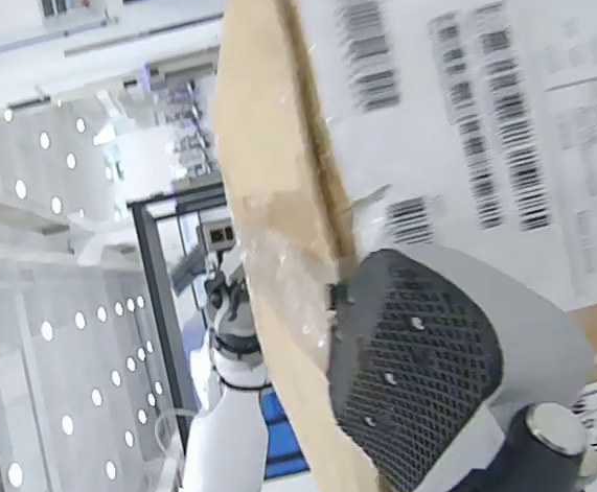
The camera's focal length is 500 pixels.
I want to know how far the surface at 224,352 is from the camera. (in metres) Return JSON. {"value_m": 0.550}
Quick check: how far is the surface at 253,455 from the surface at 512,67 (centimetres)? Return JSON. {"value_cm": 50.7}
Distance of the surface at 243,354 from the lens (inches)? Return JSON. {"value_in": 21.7}
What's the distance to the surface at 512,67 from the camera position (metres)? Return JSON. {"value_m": 0.181}
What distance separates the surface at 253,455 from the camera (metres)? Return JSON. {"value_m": 0.571}
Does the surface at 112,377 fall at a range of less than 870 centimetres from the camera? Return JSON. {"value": true}
